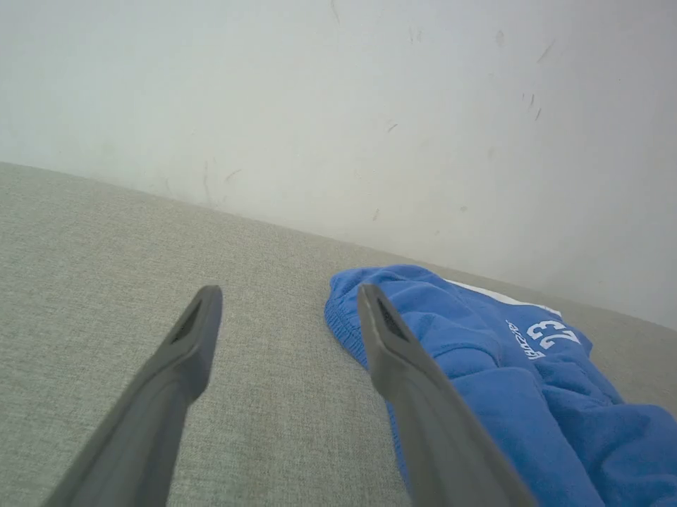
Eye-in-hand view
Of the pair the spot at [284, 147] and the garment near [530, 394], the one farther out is the spot at [284, 147].
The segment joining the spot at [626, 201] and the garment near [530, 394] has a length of 54 centimeters.
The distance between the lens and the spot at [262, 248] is 33 centimeters.
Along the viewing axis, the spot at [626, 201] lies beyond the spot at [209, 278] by 29 centimeters.
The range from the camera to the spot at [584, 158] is 51 centimeters.
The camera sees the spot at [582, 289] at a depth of 66 centimeters.
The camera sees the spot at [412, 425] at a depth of 7 centimeters.
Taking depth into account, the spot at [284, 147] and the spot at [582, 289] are 58 centimeters apart.
